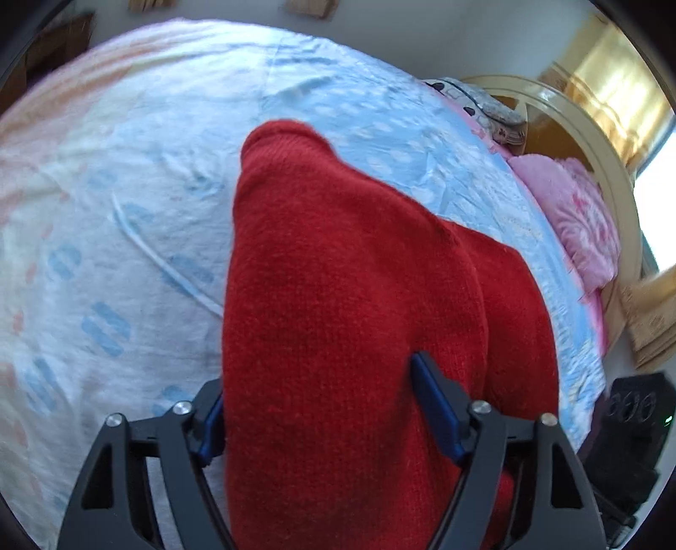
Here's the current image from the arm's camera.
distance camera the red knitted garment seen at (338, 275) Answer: 9.4 centimetres.
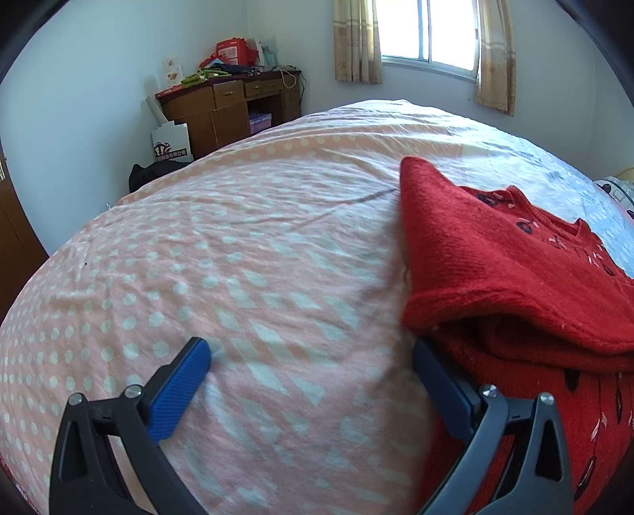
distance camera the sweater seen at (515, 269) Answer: 9.4 centimetres.
